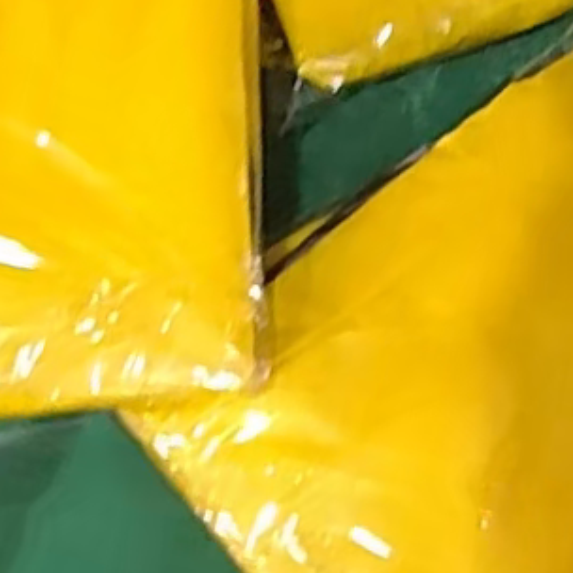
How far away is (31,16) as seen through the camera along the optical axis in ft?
1.758

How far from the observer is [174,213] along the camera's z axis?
50.2cm

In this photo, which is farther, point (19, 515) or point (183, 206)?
point (19, 515)

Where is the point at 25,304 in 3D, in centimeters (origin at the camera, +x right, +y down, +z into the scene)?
(-12.2, 0.8, 50.5)

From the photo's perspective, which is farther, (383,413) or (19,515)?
(19,515)

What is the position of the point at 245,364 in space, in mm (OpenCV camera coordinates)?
(-18, 35, 488)

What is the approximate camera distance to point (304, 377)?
49.9 centimetres

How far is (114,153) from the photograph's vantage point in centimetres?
51.2

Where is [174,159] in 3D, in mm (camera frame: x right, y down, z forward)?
(-54, -61, 508)

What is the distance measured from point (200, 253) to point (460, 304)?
0.403 ft

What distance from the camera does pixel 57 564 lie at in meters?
0.552

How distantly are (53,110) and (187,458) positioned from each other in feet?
0.590

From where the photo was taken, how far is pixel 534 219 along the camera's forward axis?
0.510m

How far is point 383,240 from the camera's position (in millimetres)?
525

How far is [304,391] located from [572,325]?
12.5 centimetres

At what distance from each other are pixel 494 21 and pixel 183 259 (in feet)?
0.765

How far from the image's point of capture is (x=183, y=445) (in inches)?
19.75

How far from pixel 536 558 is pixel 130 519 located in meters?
0.201

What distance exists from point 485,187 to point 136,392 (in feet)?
0.633

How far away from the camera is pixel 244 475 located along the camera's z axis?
0.493 meters
